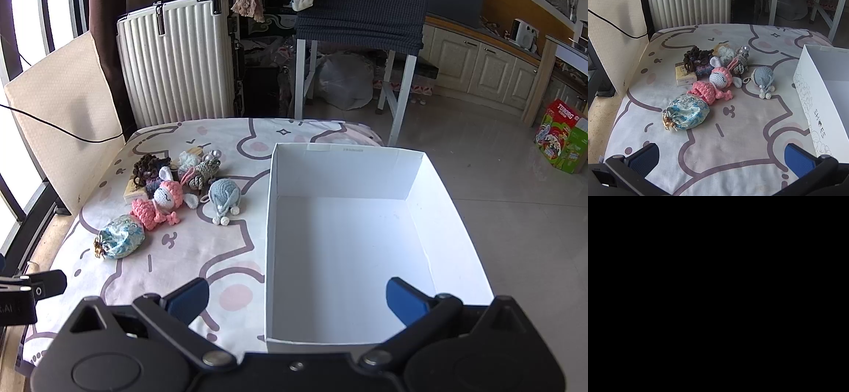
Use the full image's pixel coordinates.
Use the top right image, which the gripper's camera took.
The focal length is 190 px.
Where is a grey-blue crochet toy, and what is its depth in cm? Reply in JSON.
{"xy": [763, 79], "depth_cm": 46.0}
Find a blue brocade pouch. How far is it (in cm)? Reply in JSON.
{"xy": [686, 115], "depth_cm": 41.3}
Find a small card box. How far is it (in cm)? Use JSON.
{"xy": [684, 77], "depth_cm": 49.0}
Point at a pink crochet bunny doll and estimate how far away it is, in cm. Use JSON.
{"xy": [714, 84], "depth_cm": 45.5}
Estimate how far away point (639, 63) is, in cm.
59.0
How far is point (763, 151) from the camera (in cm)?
37.6
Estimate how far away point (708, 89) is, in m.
0.433
